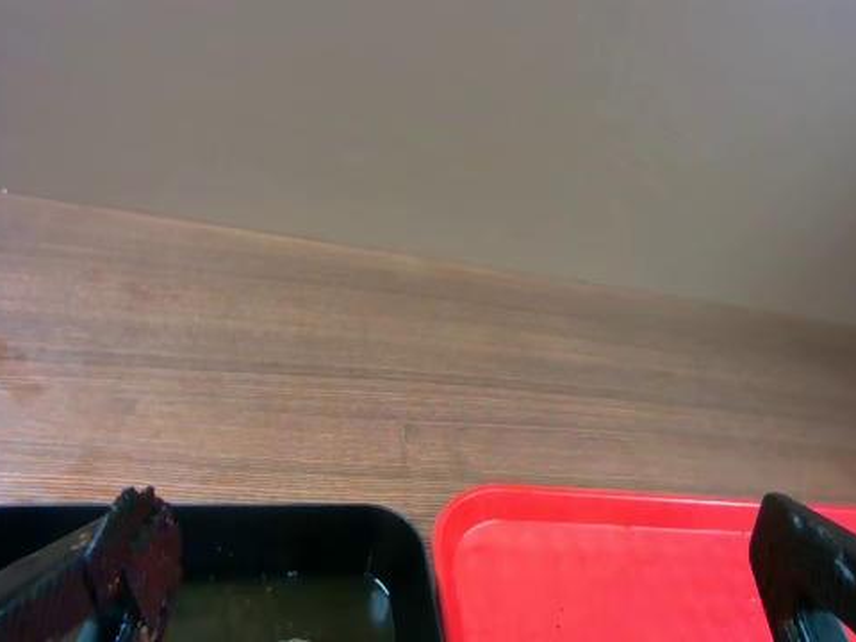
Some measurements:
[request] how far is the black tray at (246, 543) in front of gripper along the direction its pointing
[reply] The black tray at (246, 543) is 11 cm ahead.
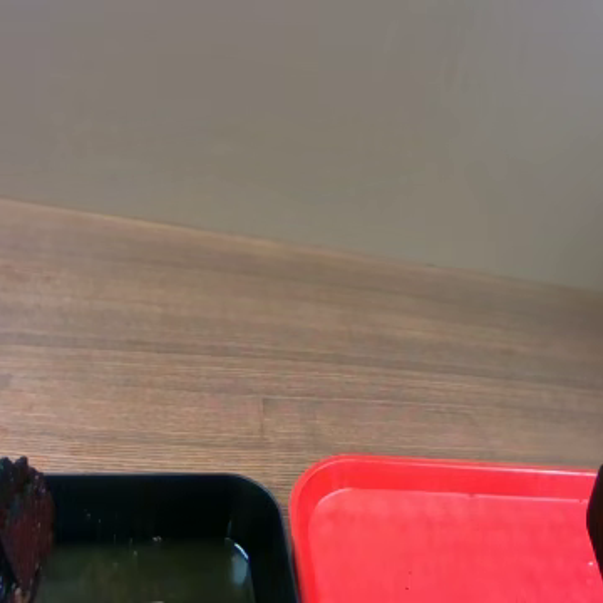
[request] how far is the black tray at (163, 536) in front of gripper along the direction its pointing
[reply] The black tray at (163, 536) is 12 cm ahead.
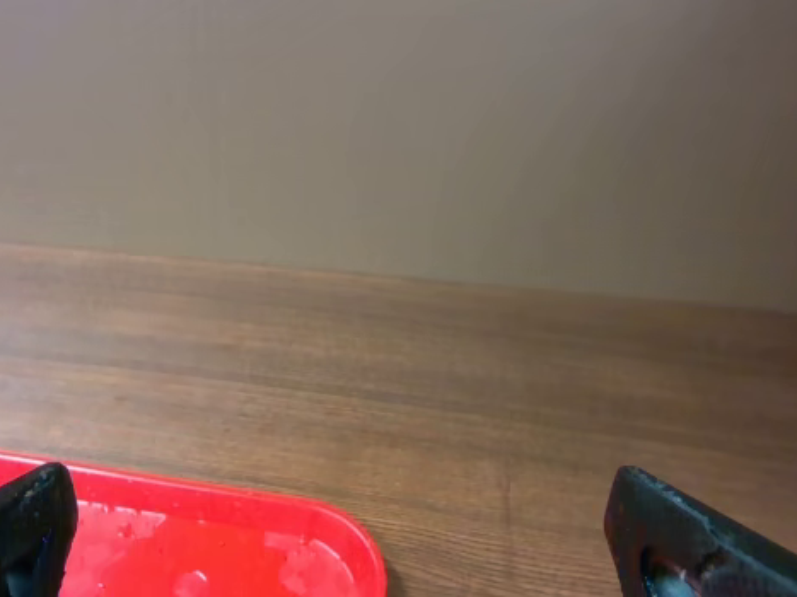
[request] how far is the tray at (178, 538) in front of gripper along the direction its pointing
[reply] The tray at (178, 538) is 14 cm ahead.
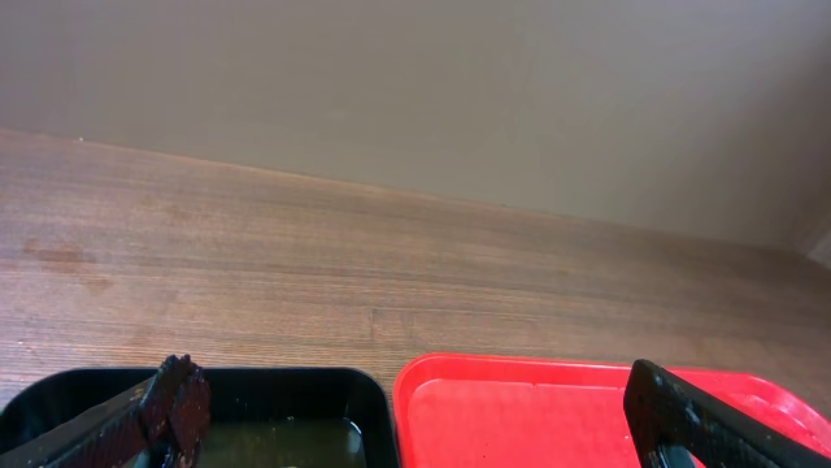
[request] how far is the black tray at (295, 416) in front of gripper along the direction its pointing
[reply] The black tray at (295, 416) is 12 cm ahead.
